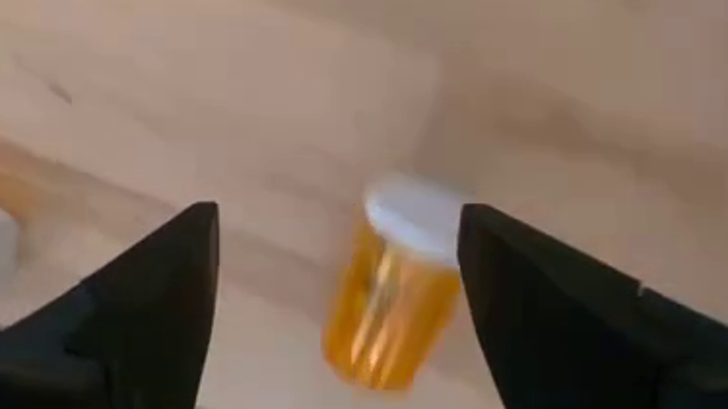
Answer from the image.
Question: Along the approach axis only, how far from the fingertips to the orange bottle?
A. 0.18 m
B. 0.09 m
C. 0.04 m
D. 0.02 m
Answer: B

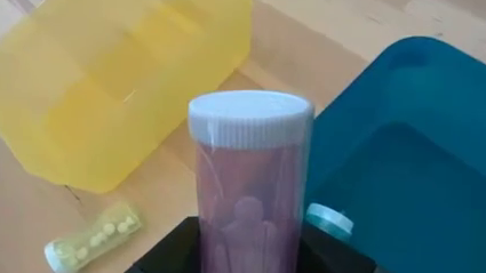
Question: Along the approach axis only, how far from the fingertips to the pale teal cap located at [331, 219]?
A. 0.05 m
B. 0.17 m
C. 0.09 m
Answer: C

